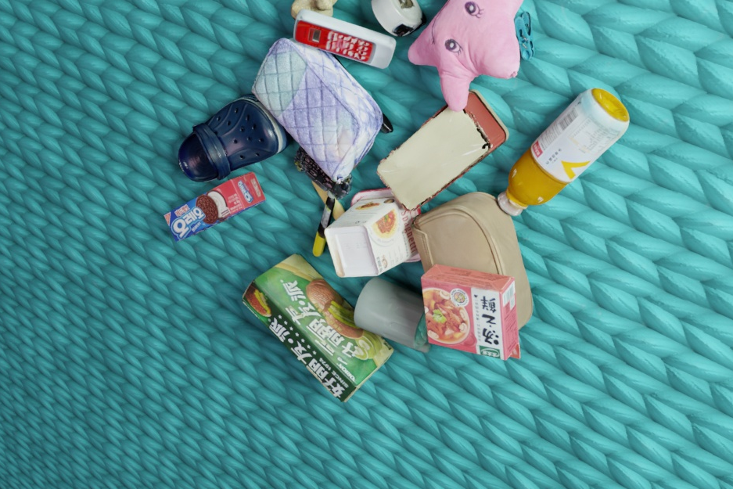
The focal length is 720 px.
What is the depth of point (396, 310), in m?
1.067
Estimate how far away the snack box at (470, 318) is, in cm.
92.8
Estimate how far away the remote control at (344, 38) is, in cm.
95.5
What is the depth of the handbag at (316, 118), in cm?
102.7
